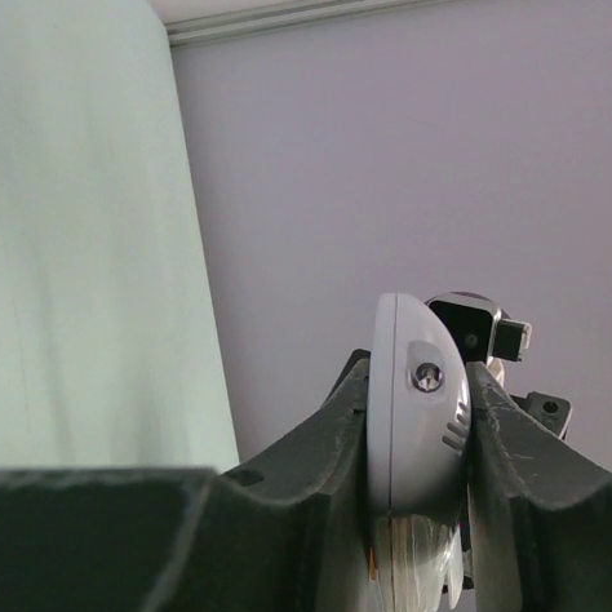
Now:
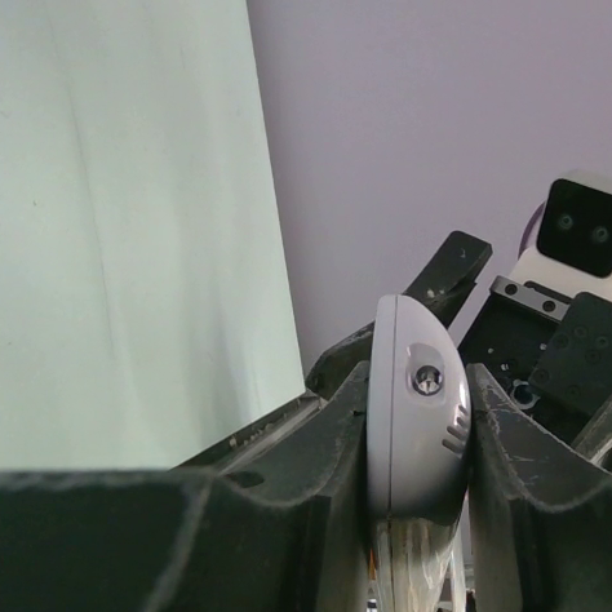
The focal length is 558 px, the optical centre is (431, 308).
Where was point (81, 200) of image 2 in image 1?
[8, 293]
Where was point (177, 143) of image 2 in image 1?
[108, 237]
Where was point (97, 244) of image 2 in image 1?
[23, 334]
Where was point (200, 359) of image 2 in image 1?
[129, 444]
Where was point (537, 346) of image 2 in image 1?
hidden
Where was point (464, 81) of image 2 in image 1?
[387, 170]
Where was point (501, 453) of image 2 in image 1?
on the gripper
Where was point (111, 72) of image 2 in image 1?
[42, 175]
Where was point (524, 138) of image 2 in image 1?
[446, 218]
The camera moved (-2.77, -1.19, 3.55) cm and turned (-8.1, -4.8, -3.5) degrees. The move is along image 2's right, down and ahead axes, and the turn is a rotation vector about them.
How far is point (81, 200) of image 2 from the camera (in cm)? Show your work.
Same point in image 1: (8, 293)
Lens distortion: small
Corrected for the turn = (8, 293) rotated by (8.1, 4.8, 3.5) degrees = (75, 193)
Parallax in y = 193 - 200 = -7 px, too small to triangulate
Depth by eye ≈ 37.6 cm
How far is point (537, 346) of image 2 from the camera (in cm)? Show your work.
Same point in image 1: hidden, so can't triangulate
Depth by eye ≈ 26.0 cm
